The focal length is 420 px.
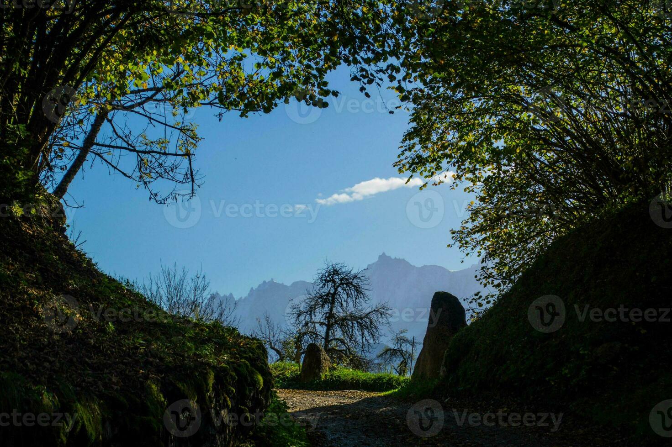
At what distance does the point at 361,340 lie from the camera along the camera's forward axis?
88.9 ft

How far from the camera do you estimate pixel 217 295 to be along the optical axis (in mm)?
25401

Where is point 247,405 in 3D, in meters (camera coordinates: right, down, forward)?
(-1.17, 2.42, 5.63)

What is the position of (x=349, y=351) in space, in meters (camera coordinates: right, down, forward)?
(0.86, 7.97, 26.35)

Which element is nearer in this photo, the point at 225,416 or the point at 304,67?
the point at 225,416

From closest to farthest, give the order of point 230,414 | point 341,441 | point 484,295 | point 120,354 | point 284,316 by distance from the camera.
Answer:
point 120,354, point 230,414, point 341,441, point 484,295, point 284,316

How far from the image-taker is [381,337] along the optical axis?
27856mm

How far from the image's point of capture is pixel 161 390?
3.97 m

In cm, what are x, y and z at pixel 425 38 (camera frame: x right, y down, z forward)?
(156, -323, 739)

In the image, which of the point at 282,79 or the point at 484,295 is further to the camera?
the point at 484,295

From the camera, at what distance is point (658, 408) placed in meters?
5.83

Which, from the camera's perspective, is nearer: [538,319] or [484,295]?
[538,319]

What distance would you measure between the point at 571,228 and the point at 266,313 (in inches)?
974

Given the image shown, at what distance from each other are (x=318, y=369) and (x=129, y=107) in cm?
1352

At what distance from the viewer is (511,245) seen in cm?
1471

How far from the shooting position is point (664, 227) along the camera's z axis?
8.46 metres

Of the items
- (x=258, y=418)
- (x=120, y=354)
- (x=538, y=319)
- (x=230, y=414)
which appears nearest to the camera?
(x=120, y=354)

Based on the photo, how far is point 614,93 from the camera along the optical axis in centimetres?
1100

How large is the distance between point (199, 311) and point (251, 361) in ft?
43.2

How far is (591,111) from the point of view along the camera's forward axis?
38.3 feet

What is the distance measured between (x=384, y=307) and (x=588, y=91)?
763 inches

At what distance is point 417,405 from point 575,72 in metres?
9.48

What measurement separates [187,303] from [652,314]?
17.8 metres
